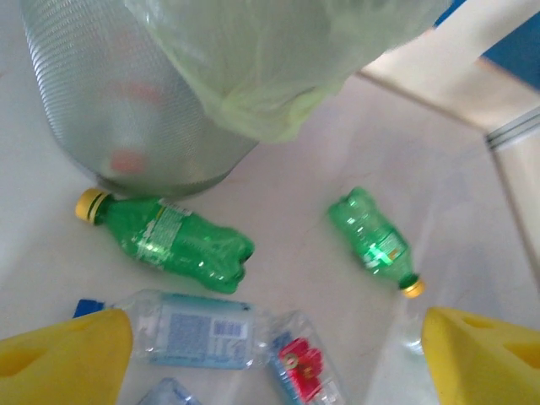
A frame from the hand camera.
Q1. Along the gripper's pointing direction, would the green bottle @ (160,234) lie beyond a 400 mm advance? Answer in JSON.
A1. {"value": false}

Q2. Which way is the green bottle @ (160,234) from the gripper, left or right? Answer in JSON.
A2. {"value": "left"}

